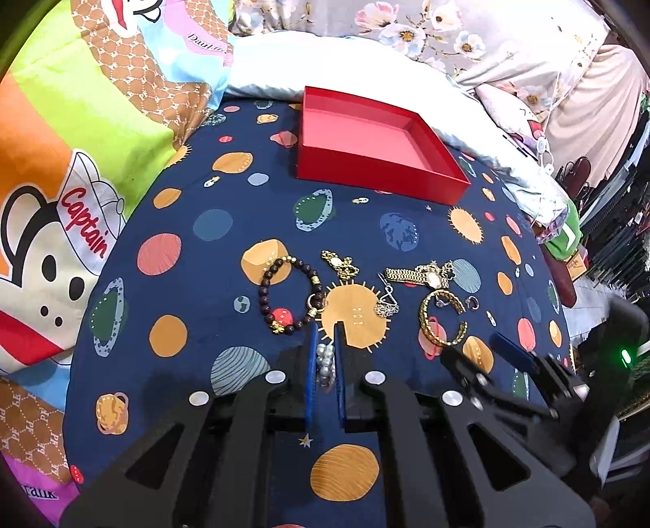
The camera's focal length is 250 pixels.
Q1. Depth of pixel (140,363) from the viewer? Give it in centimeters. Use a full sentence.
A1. The depth of pixel (140,363) is 14.5 centimeters.

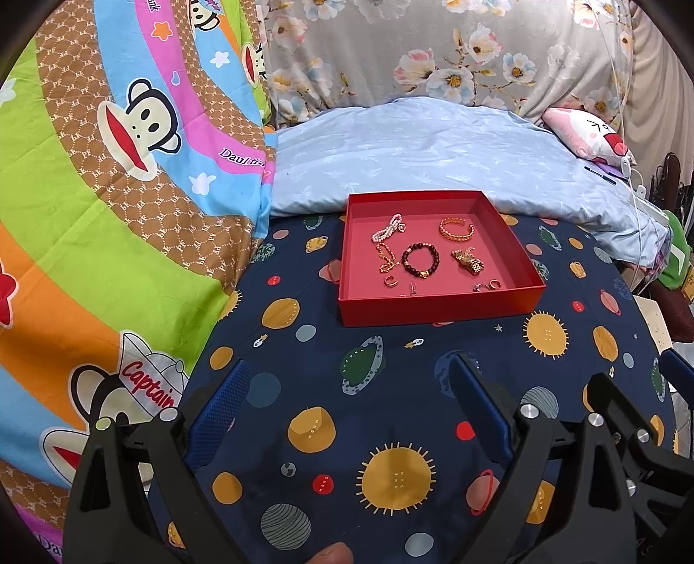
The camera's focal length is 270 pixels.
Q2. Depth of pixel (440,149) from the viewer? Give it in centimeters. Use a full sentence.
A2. The depth of pixel (440,149) is 60.5 centimeters.

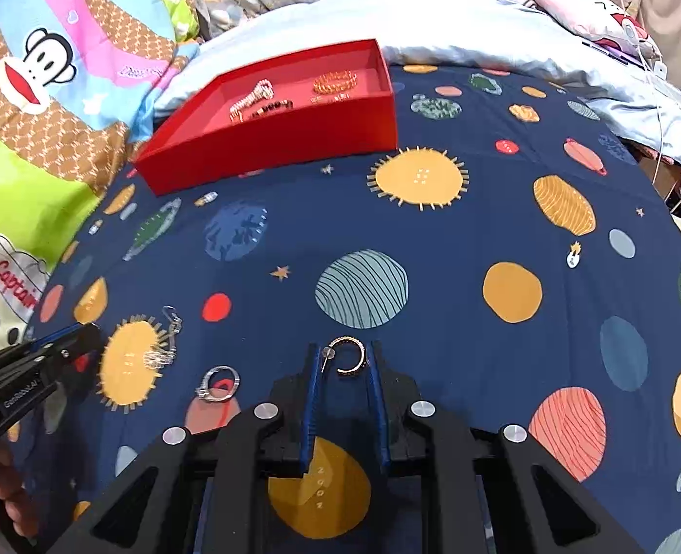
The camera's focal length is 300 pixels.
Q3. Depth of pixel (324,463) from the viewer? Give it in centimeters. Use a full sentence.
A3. The depth of pixel (324,463) is 11.2 centimeters.

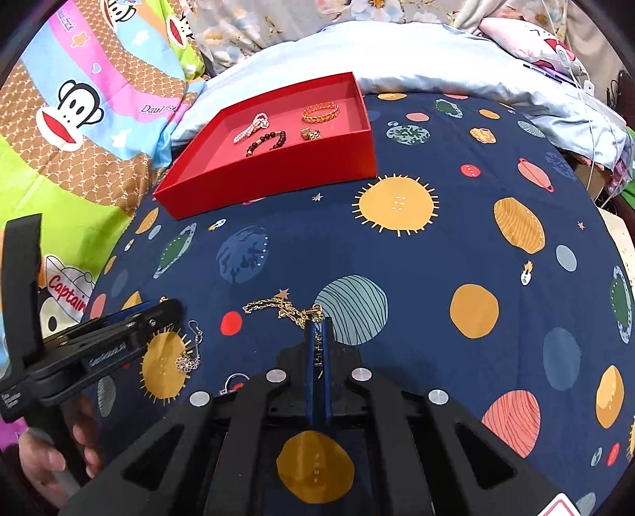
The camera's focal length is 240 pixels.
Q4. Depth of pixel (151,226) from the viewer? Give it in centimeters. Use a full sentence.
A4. The depth of pixel (151,226) is 28.6 centimeters.

